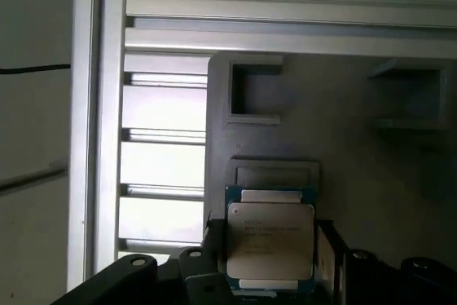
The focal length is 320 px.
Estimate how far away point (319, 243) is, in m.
0.149
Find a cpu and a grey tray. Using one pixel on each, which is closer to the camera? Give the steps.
Cpu: at (270, 246), depth ≈ 15.7 cm
Grey tray: at (350, 136), depth ≈ 21.7 cm
Depths: 15.7 < 21.7
Answer: cpu
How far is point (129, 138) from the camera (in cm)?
23.0
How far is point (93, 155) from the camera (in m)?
0.231
